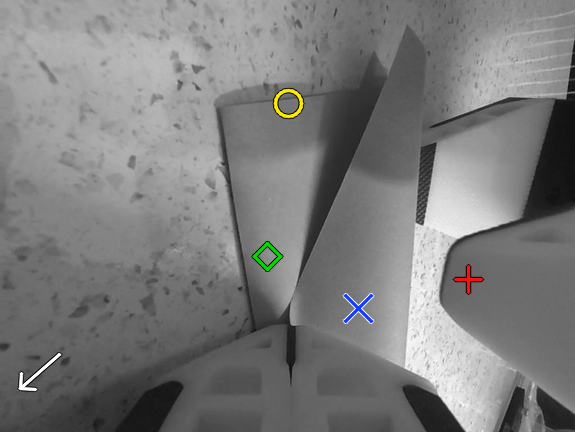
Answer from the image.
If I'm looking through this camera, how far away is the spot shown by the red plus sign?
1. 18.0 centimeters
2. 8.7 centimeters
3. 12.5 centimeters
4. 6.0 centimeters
4. 6.0 centimeters

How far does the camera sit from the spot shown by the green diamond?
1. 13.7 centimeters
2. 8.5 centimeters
2. 8.5 centimeters

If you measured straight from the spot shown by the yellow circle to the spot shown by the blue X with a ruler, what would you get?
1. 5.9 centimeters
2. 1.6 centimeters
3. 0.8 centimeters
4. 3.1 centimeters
1. 5.9 centimeters

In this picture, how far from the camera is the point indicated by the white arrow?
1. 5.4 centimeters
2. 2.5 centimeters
1. 5.4 centimeters

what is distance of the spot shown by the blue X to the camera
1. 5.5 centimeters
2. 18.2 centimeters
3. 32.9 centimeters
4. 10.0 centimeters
4. 10.0 centimeters

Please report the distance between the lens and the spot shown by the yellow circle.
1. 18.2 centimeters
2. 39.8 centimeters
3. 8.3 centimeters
3. 8.3 centimeters

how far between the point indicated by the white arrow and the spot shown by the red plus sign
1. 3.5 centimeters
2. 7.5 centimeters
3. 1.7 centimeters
2. 7.5 centimeters

